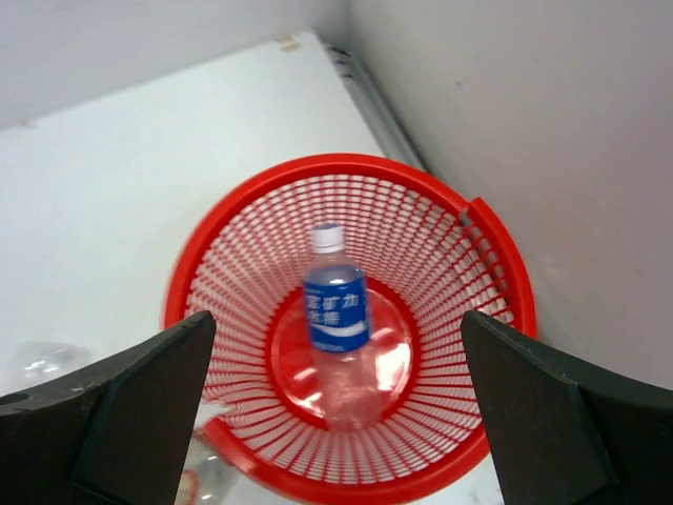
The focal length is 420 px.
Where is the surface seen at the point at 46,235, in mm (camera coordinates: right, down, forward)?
(-377, -26, 523)

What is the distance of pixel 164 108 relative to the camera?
592 millimetres

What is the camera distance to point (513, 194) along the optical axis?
43.8 cm

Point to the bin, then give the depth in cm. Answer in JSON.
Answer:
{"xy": [226, 237], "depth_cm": 32.5}

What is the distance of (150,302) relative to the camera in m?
0.497

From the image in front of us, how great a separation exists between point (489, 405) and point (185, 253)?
235mm

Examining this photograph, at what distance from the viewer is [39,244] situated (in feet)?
1.702

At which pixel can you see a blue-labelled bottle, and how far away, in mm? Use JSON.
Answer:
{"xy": [337, 317], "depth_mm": 360}

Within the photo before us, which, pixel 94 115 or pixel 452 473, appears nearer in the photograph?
pixel 452 473

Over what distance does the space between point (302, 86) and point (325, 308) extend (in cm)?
39.2

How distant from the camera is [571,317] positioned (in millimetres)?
437

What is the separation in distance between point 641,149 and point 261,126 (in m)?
0.456

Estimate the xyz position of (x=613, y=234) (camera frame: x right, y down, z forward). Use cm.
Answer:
(22.3, -1.7, 33.6)

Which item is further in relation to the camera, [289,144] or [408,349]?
[289,144]

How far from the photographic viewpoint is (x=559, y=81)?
32.2cm

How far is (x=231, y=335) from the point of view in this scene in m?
0.363

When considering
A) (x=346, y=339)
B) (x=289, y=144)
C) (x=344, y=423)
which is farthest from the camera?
(x=289, y=144)

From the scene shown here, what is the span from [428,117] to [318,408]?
0.387 m

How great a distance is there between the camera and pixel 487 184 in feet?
1.567
